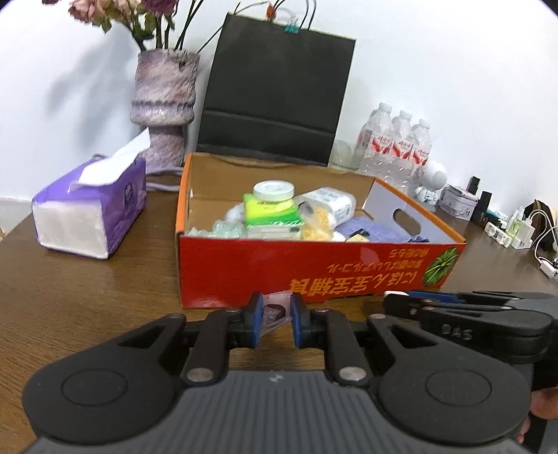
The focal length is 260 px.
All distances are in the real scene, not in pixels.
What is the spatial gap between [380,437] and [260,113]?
1.574 ft

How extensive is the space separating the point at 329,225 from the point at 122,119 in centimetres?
54.2

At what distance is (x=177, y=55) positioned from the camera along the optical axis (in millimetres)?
352

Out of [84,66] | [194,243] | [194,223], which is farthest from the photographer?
[84,66]

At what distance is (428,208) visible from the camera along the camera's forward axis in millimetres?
624

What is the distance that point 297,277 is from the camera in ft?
0.67

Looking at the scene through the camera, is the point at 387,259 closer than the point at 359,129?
Yes

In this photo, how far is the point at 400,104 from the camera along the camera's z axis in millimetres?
551

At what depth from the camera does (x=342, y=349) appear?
7.2cm

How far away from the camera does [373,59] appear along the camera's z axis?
48.8cm

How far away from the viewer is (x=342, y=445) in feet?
0.12

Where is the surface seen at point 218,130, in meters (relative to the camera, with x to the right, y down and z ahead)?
(-0.106, -0.189, 0.437)

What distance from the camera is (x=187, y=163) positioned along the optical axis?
0.961 feet

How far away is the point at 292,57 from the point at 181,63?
19.9cm

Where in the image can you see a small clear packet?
(273,312)

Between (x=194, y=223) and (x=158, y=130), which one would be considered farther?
(x=158, y=130)

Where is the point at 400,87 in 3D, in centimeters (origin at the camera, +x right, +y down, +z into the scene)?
(30.8, -37.0, 52.6)
